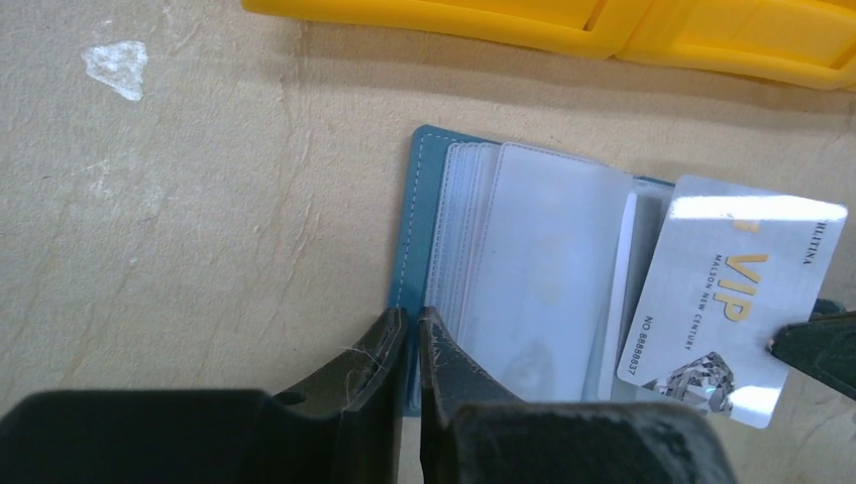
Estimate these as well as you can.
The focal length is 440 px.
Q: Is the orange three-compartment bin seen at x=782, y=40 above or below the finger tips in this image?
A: In the image, the orange three-compartment bin seen at x=782, y=40 is above the finger tips.
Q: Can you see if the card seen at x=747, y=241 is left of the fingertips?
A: nope
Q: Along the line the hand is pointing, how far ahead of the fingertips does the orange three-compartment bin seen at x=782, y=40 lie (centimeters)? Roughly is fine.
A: Around 8 centimetres to go.
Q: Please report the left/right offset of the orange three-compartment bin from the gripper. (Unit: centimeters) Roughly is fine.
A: Maybe 14 centimetres right.
